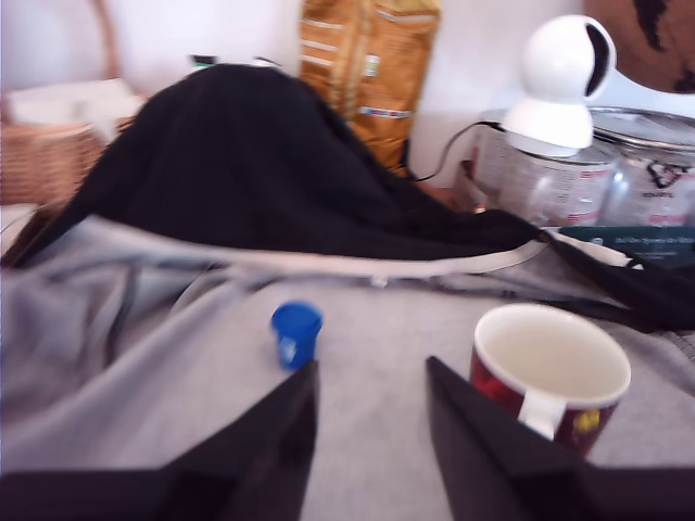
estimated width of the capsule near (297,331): 3.0 cm.
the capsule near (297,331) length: 5.0 cm.
